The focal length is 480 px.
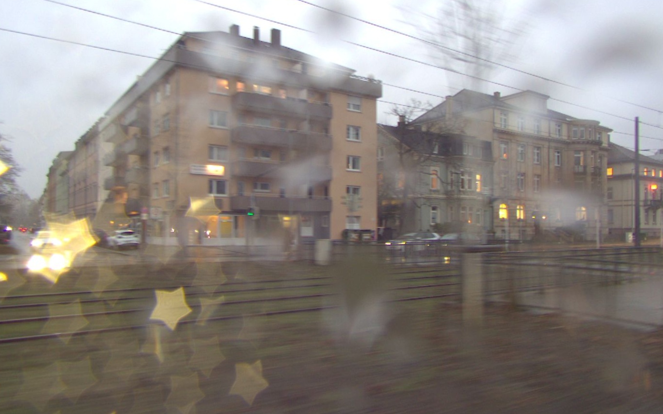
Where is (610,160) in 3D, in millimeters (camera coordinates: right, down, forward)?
(45828, -7363, 84174)

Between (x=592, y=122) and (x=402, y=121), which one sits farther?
(x=592, y=122)

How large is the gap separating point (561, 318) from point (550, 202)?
218ft

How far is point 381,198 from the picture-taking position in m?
51.7

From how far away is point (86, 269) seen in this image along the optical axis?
566 inches

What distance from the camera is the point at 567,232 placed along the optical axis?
64.6 metres

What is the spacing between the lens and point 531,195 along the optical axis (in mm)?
66049

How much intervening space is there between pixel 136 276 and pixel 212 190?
25.9 metres

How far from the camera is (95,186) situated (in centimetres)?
6421

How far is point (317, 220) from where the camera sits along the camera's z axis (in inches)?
1769

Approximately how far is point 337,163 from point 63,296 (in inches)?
1417

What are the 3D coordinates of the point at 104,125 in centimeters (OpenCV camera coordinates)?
(-3009, -1038, 6035)

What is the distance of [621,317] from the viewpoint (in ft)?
24.4

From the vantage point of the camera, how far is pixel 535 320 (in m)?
7.63

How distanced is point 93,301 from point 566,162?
72603mm

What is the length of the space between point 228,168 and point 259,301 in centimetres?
3122

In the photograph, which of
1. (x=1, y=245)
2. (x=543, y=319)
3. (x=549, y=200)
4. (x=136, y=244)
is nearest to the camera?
(x=543, y=319)

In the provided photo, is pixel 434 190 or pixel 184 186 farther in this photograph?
pixel 434 190

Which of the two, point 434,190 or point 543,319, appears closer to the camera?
point 543,319

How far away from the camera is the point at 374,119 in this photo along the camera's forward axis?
47.7 metres

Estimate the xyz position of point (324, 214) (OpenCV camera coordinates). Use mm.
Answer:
(-768, 740, 45046)

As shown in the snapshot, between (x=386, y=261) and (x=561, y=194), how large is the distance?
60.2m

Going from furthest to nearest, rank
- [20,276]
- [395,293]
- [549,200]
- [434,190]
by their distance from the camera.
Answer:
[549,200] > [434,190] > [20,276] > [395,293]
